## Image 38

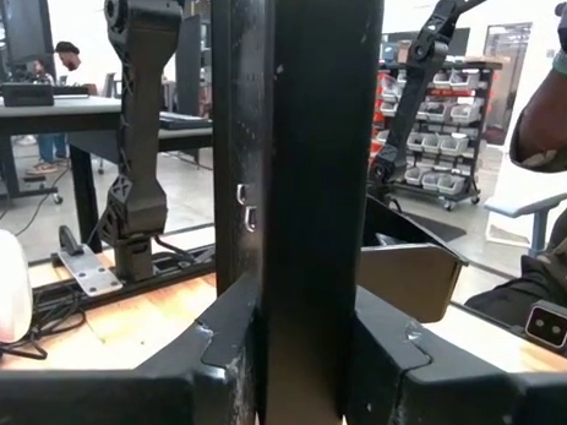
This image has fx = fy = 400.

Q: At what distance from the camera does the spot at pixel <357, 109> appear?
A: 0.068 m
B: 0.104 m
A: A
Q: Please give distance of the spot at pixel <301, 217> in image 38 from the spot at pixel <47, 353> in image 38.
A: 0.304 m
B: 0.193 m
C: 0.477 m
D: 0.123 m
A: C
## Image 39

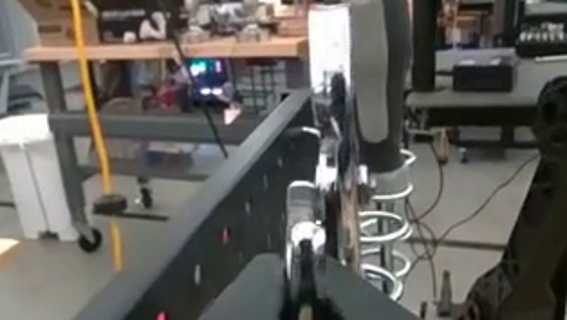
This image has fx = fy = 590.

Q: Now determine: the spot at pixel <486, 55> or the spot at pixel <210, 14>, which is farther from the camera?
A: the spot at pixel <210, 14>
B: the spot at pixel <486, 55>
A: A
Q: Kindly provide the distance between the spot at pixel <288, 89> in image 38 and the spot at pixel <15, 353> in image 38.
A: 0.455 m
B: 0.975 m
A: A
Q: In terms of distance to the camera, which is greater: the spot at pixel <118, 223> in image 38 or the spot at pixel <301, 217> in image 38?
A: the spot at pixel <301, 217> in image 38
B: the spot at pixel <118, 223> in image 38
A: B
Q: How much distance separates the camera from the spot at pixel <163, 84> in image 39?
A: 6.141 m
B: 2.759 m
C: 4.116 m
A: B
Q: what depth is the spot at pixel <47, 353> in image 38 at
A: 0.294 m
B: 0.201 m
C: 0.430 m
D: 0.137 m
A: C
